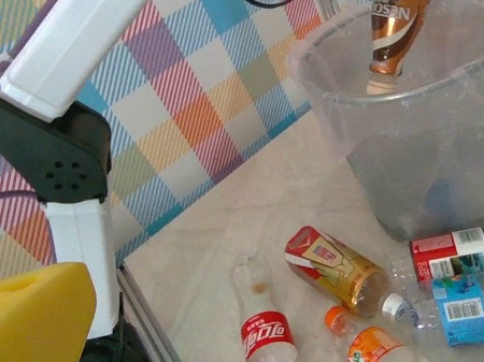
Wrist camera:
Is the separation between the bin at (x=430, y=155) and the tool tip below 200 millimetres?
no

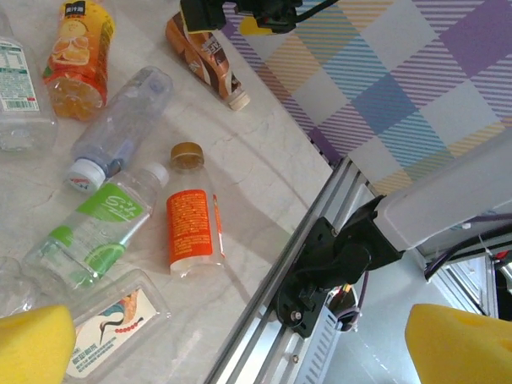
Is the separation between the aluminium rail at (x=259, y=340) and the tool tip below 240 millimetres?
no

